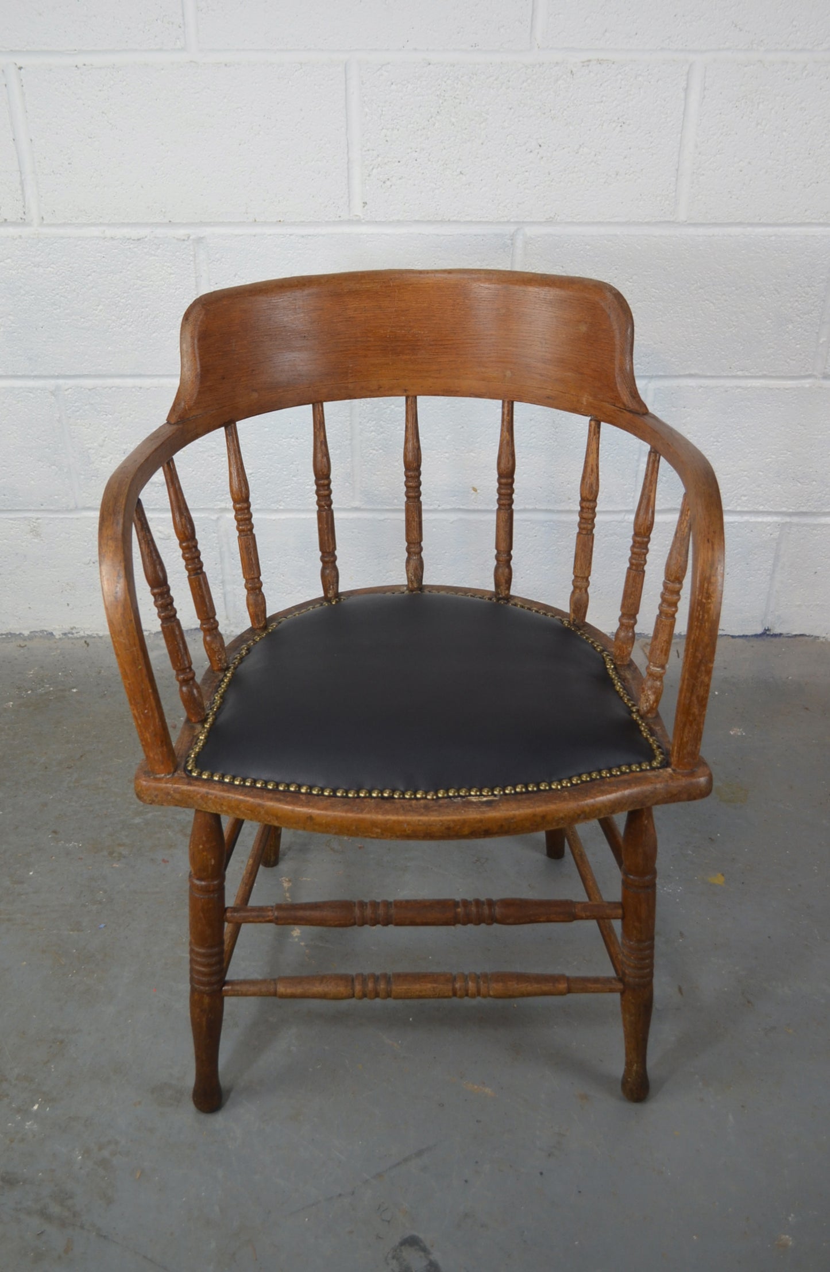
Before I do anything, I need to know how wide the antique desk chair is. Answer in centimetres. Answer in JSON. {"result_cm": 57}
Ignoring perspective, which is bigger, the curved wooden back rest at (410, 367) or the brass nailhead trim? Answer in JSON. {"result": "curved wooden back rest"}
Between the brass nailhead trim at (425, 794) and the antique desk chair at (413, 645), how far is it in centimetres? Answer in JSON. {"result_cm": 21}
